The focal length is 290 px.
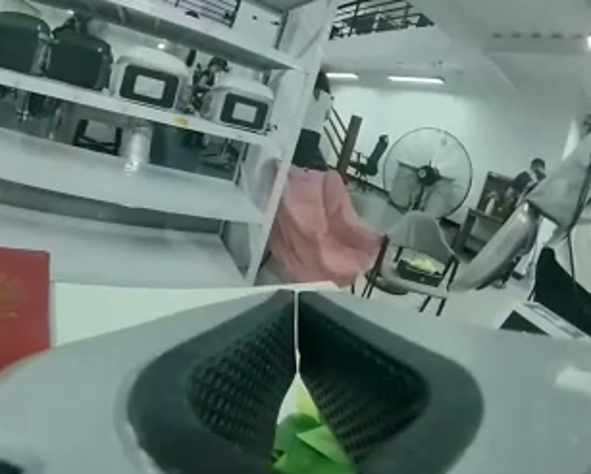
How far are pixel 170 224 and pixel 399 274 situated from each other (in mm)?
1568

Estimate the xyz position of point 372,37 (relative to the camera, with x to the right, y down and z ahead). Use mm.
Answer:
(1425, -3485, 4251)

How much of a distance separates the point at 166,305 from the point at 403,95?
227.63 inches

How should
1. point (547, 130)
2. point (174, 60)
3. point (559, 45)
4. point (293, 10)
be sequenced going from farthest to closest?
point (547, 130)
point (559, 45)
point (293, 10)
point (174, 60)

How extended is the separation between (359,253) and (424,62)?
4.131 meters

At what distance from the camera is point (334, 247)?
199.7cm

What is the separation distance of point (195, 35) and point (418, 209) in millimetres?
2179

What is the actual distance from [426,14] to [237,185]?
258.2cm

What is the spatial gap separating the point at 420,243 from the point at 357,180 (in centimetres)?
404.0

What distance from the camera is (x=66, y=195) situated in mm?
1600

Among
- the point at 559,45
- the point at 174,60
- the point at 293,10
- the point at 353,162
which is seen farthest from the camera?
the point at 353,162

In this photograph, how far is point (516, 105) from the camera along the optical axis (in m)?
3.461

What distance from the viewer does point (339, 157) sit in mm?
4888

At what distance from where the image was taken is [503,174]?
377.0 centimetres

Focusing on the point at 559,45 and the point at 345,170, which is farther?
the point at 345,170

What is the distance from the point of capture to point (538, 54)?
7.347ft

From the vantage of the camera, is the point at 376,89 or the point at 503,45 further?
the point at 376,89

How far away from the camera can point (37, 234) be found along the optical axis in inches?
55.67

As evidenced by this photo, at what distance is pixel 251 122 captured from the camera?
133.6 cm

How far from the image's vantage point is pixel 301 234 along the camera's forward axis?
1.717 meters

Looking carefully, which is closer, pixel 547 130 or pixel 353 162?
pixel 547 130

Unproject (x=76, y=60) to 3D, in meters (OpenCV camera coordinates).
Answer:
(-1.017, -0.726, 0.958)

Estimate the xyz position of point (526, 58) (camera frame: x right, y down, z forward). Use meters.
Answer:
(3.129, -2.129, 2.727)
